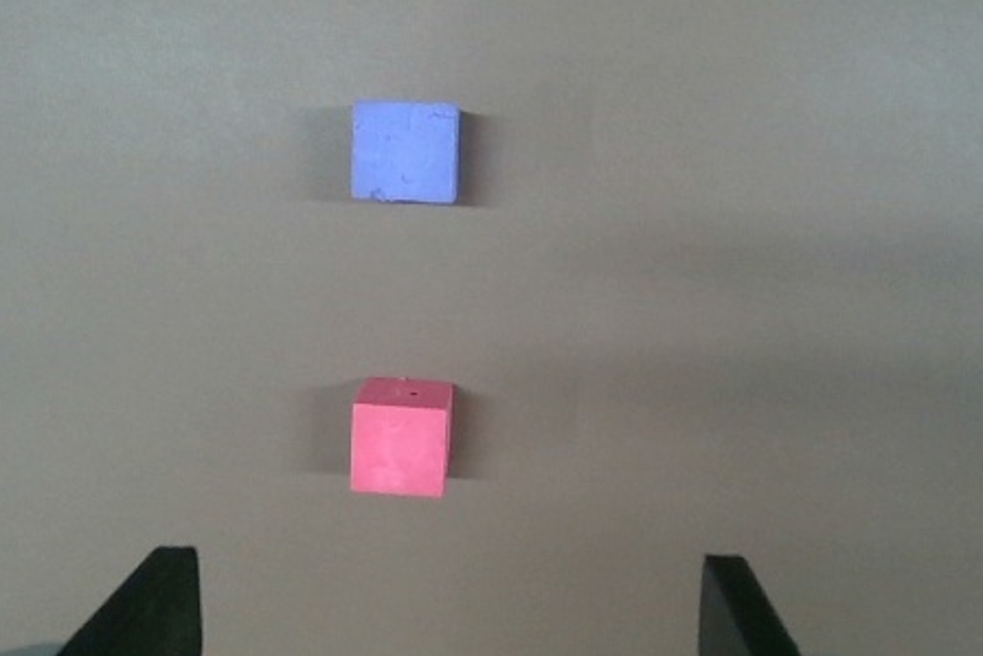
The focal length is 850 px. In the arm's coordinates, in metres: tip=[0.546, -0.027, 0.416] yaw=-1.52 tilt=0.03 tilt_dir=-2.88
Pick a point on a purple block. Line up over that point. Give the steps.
Purple block: pixel (404, 154)
Where the gripper would land: (486, 299)
Error right in the image ~ -0.046 m
Error up in the image ~ 0.097 m
Image right, in the arm's axes = (cos(yaw), sin(yaw)) = (cos(-1.52), sin(-1.52)) = (0.051, -0.999)
Image up, in the arm's axes = (-sin(yaw), cos(yaw)) = (0.999, 0.051)
Move = error right * image right + error up * image up = -0.046 * (0.051, -0.999) + 0.097 * (0.999, 0.051) = (0.095, 0.051) m
Goal = tip + move = (0.546, -0.027) + (0.095, 0.051) = (0.641, 0.024) m
Length of the move = sqrt(0.095**2 + 0.051**2) = 0.108 m
Lined up to begin with (within 0.02 m)? 0.108 >= 0.02, so no
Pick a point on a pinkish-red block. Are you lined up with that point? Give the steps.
Pinkish-red block: pixel (400, 437)
Where the gripper would land: (486, 299)
Error right in the image ~ -0.056 m
Error up in the image ~ -0.079 m
Image right, in the arm's axes = (cos(yaw), sin(yaw)) = (cos(-1.52), sin(-1.52)) = (0.051, -0.999)
Image up, in the arm's axes = (-sin(yaw), cos(yaw)) = (0.999, 0.051)
Move = error right * image right + error up * image up = -0.056 * (0.051, -0.999) + (-0.079) * (0.999, 0.051) = (-0.082, 0.052) m
Goal = tip + move = (0.546, -0.027) + (-0.082, 0.052) = (0.464, 0.025) m
Length of the move = sqrt((-0.082)**2 + 0.052**2) = 0.097 m
Lined up (within 0.02 m)? 0.097 >= 0.02, so no
